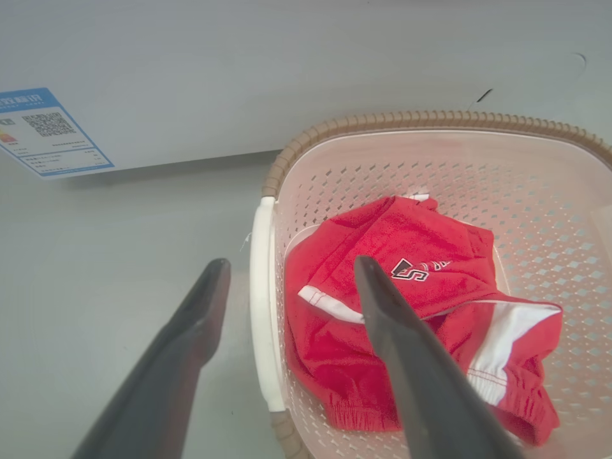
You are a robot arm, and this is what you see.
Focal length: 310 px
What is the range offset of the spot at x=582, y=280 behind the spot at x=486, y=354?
~0.065 m
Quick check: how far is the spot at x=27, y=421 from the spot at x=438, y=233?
~0.391 m
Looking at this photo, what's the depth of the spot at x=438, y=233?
~0.268 m
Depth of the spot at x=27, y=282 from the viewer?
~0.274 m
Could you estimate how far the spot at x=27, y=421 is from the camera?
~0.242 m
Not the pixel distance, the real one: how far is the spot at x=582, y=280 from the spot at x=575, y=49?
~0.207 m
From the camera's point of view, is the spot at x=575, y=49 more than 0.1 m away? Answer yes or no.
yes
